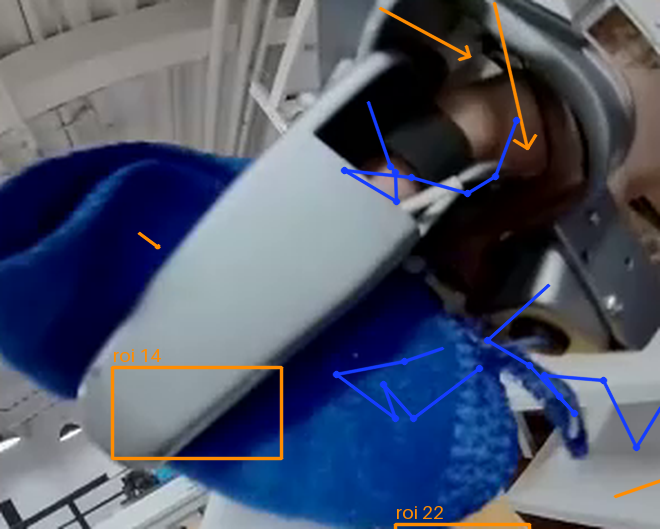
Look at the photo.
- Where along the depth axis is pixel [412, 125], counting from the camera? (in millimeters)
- 81 mm
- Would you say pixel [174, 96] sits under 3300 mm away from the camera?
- Yes
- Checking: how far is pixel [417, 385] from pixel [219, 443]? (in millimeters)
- 50 mm
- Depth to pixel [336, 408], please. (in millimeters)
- 74 mm
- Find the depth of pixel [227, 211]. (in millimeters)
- 63 mm
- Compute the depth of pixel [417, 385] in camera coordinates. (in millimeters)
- 77 mm
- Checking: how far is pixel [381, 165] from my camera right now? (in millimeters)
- 76 mm
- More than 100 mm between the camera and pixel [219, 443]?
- No
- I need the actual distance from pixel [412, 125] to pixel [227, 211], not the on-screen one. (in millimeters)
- 48 mm
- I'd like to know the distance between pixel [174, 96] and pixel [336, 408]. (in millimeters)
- 2596 mm
